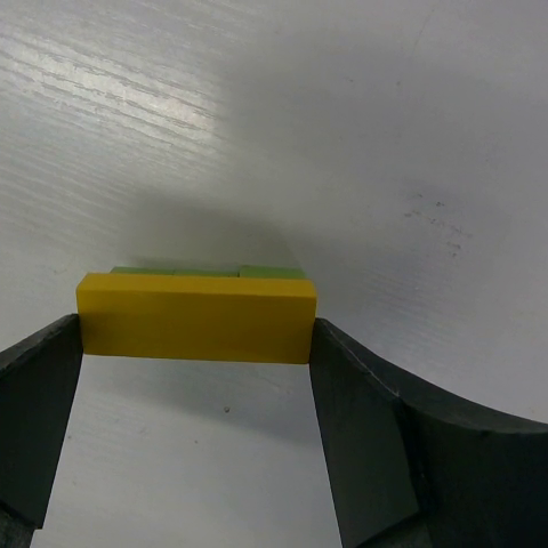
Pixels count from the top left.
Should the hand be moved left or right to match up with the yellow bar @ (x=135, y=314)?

Looks like left.

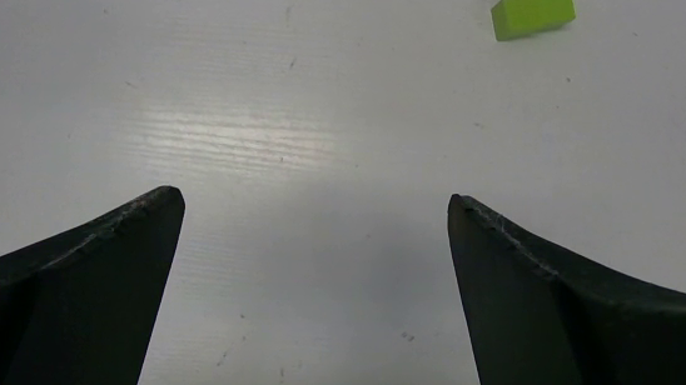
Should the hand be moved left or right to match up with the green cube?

Looks like right.

